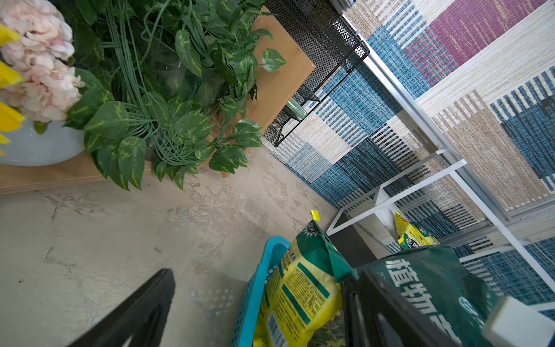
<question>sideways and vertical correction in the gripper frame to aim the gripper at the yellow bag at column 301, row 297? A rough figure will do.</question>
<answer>Right by 4 centimeters; down by 12 centimeters</answer>
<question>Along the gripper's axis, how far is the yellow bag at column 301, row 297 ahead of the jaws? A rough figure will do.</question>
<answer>7 centimeters</answer>
